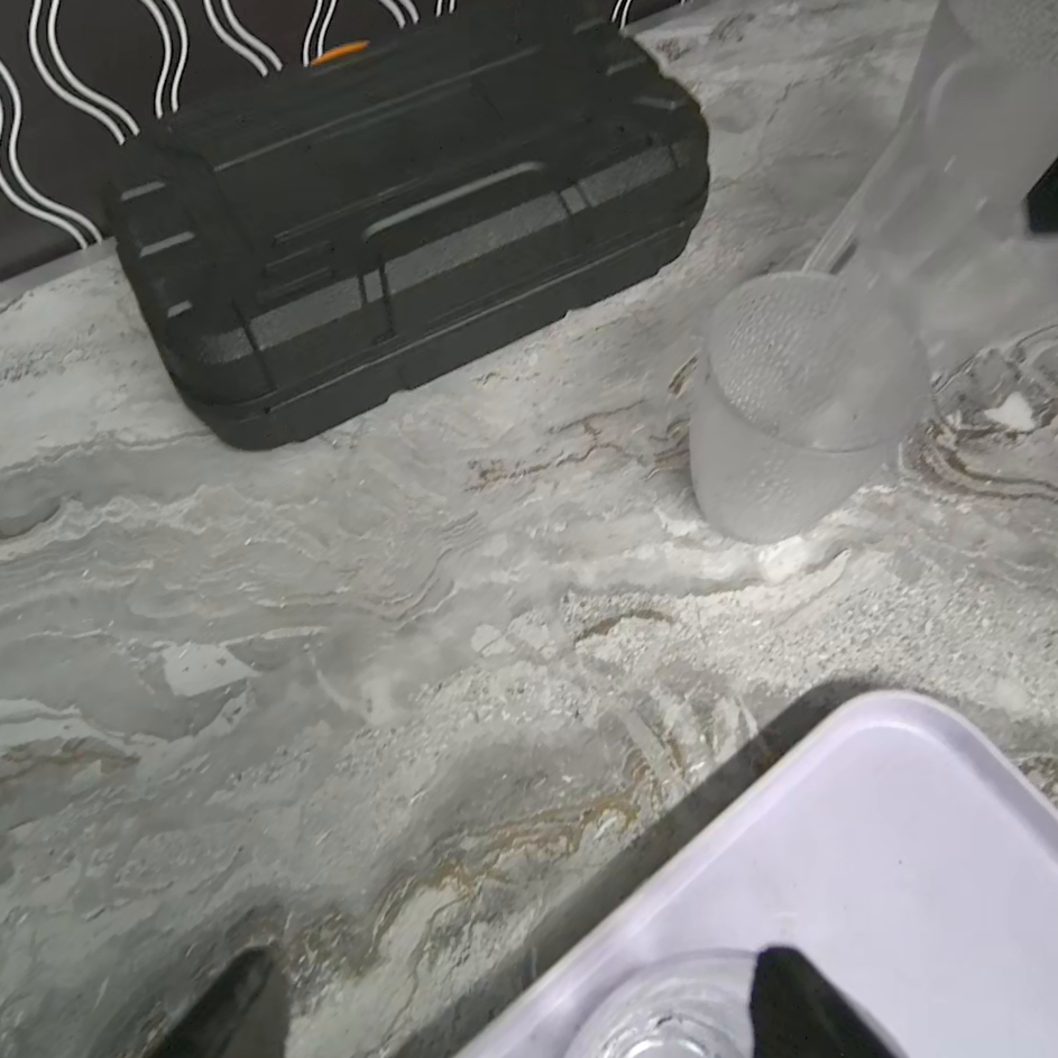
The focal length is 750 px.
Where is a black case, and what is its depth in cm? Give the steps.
Pixel: (365, 218)
Endpoints: (146, 320), (664, 76)
Size in the image = sqrt((664 - 146)**2 + (320 - 76)**2) = 573 px
Real size ~ 23.5 cm
Distance = focal length * real size / size in the image = 750 * 23.5 / 573 = 30.8 cm
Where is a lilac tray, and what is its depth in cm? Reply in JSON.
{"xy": [895, 858], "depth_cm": 25.0}
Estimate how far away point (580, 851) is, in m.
0.255
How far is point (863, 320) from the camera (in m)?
0.254
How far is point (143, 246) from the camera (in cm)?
28.8
